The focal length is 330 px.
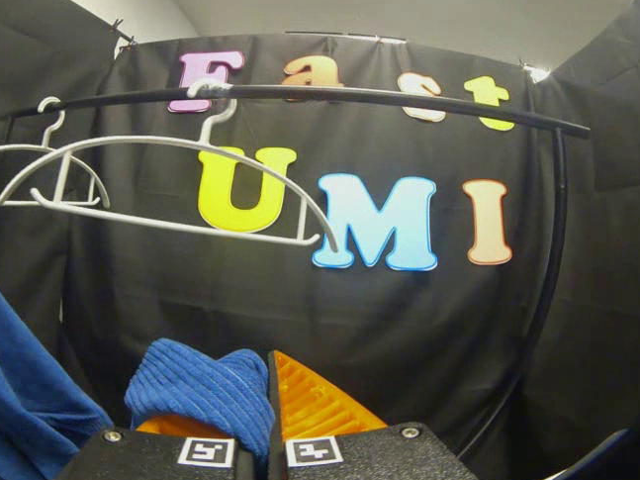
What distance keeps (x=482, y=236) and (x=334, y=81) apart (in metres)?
0.744

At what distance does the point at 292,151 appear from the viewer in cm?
92.0

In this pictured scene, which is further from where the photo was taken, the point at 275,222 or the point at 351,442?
the point at 275,222

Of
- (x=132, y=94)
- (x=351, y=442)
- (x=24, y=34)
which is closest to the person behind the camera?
(x=351, y=442)

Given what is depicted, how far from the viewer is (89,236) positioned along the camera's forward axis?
82.3 centimetres

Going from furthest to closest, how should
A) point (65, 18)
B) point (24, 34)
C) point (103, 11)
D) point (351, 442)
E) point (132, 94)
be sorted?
point (103, 11)
point (65, 18)
point (24, 34)
point (132, 94)
point (351, 442)

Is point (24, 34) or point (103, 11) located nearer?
point (24, 34)

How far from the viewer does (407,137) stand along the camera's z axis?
0.933 metres

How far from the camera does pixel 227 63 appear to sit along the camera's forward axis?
95.7 cm

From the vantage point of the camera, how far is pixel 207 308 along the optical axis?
2.678 ft

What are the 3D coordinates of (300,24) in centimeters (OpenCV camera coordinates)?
(-7.3, -214.2, 218.9)

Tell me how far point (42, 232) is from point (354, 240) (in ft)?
3.106

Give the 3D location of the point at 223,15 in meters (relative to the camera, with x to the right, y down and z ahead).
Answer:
(-0.756, -2.248, 2.031)

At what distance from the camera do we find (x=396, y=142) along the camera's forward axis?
92.9 centimetres

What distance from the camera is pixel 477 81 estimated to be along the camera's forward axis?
98.3cm

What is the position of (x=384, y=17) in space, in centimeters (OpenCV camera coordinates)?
(66.3, -206.3, 200.3)

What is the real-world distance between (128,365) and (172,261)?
0.414 m

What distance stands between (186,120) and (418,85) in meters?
0.838

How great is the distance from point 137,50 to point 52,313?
123.2 cm

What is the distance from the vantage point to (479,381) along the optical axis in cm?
83.5

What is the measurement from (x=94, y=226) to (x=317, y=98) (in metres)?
0.900

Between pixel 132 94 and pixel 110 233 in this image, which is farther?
pixel 110 233

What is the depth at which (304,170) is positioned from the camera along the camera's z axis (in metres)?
0.908
